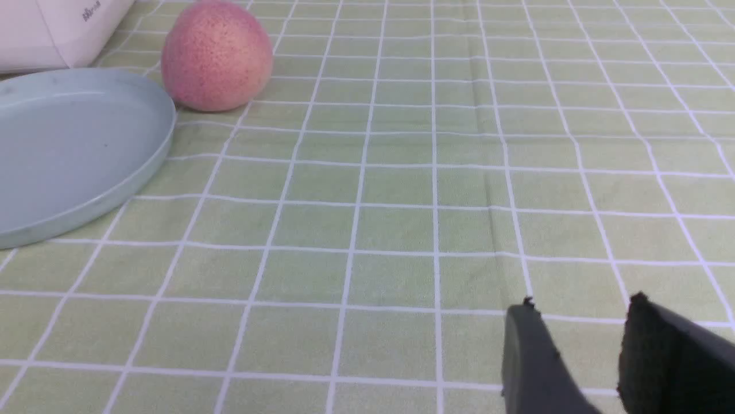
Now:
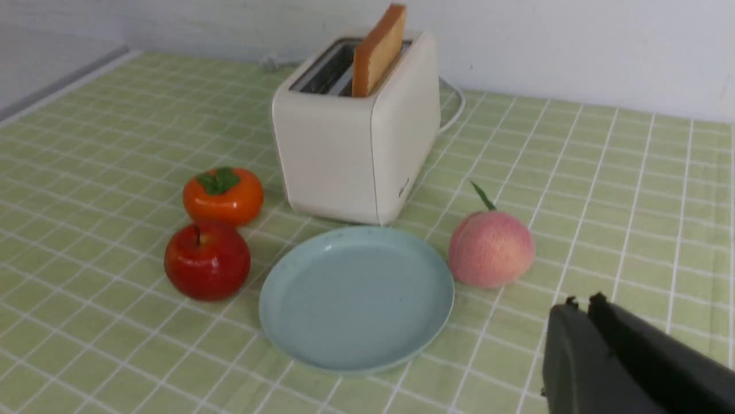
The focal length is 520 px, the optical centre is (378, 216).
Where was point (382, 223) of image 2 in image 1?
[70, 62]
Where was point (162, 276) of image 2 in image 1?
out of view
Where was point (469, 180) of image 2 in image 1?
hidden
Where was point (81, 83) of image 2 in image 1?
out of view
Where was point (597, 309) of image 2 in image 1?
on the gripper
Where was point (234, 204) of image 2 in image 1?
out of view
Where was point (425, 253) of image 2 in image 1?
[136, 87]
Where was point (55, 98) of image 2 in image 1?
out of view
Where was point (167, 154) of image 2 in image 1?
out of view
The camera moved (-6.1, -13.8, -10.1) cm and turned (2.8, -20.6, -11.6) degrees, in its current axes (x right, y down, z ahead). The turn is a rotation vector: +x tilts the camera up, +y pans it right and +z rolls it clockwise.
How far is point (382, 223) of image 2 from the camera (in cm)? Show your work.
Same point in image 1: (70, 62)
Lens distortion: small
With the camera's turn undone = (70, 62) rotated by (-2.8, 20.6, 11.6) degrees = (316, 72)
Disparity in y = 72 - 223 = -151 px
Pixels from centre = 72 - 216 = -144 px
Depth = (focal length · move down - pixels from centre · move ahead) / disparity = (520 · (-13.8) - (-144) · (-10.1)) / (-151) = (-7176 - 1454.4) / (-151) = -8630.4 / (-151) = 57.2 cm
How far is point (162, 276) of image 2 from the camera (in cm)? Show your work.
Same point in image 1: out of view, so can't triangulate
Depth ≈ 59.2 cm
